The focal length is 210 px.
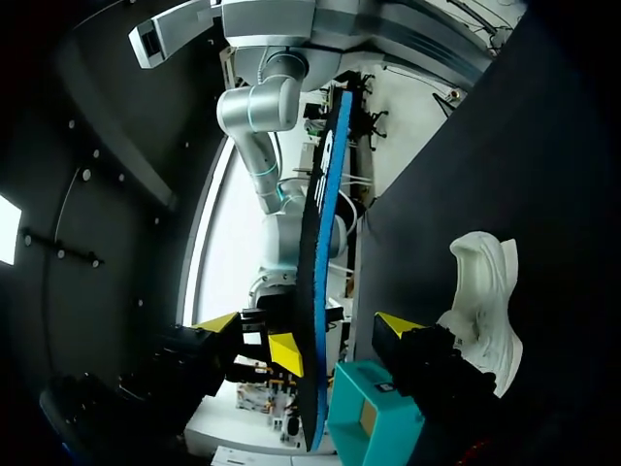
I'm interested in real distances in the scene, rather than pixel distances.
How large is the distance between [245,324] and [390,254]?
0.58m

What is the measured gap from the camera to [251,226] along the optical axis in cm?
328.7

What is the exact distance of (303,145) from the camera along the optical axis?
3836 millimetres

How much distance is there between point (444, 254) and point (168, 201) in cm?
318.0

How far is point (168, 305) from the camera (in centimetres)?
243.7

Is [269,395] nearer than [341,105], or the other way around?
[341,105]

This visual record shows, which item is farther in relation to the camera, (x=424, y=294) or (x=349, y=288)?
(x=349, y=288)

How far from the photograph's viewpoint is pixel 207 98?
3.12m

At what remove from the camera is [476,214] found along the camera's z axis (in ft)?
0.98

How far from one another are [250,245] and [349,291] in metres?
1.69

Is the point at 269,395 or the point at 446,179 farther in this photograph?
the point at 269,395

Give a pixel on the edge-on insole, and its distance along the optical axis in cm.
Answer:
(318, 271), 8.7 cm

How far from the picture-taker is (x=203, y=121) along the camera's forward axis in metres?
3.24

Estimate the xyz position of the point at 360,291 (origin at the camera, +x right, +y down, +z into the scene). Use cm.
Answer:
(23.9, 24.9, 90.9)

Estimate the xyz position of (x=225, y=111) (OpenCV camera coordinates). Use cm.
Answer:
(-18.1, -27.6, 35.8)

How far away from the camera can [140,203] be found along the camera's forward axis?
6.977 feet

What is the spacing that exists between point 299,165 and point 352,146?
1.27m

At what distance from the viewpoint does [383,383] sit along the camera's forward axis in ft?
1.35
